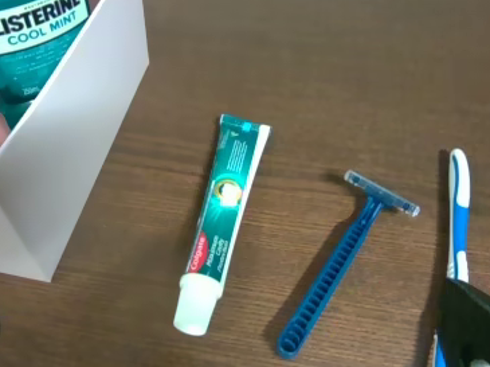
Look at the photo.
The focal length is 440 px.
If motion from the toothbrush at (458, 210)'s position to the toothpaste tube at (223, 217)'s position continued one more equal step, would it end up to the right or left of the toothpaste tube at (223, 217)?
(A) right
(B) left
(B) left
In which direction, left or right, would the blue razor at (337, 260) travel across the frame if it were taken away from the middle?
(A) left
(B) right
(B) right
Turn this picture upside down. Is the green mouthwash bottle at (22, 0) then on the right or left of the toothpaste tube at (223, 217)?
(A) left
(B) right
(B) right
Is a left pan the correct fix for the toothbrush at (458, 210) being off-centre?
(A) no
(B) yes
(A) no
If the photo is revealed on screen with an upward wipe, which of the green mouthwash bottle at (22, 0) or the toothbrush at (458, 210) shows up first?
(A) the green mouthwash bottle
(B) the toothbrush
(B) the toothbrush
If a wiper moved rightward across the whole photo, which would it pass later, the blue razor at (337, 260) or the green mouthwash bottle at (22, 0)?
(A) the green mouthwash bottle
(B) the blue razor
(B) the blue razor
